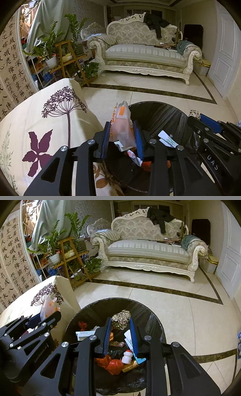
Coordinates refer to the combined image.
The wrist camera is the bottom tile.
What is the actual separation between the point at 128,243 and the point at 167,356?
1.45 meters

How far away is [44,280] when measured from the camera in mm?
994

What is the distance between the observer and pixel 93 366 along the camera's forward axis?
0.161 ft

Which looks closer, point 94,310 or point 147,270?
point 94,310

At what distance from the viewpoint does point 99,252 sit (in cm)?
142.6

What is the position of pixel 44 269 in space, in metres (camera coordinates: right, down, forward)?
(-1.160, -0.417, 1.006)

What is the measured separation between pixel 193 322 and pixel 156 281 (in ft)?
2.56

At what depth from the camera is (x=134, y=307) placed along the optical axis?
28.4 centimetres

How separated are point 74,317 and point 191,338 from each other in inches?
36.01

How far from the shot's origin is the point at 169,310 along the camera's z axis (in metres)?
0.89

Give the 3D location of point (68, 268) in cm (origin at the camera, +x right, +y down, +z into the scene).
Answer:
(-75.1, -41.2, 113.9)

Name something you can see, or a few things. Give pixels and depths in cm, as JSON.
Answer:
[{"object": "floor", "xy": [173, 305], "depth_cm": 92.4}, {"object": "bin liner", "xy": [105, 305], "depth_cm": 30.8}, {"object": "black-lined round bin", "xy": [96, 308], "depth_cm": 30.4}, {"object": "crumpled golden metallic wad", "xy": [121, 321], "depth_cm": 11.7}]

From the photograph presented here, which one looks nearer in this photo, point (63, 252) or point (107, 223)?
point (63, 252)

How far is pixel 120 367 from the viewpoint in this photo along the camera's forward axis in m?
0.18

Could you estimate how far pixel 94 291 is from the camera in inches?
48.90

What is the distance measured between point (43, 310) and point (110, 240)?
1.51 metres

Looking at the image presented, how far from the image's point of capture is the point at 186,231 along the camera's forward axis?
3.641 ft

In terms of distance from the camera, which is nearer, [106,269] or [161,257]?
[161,257]
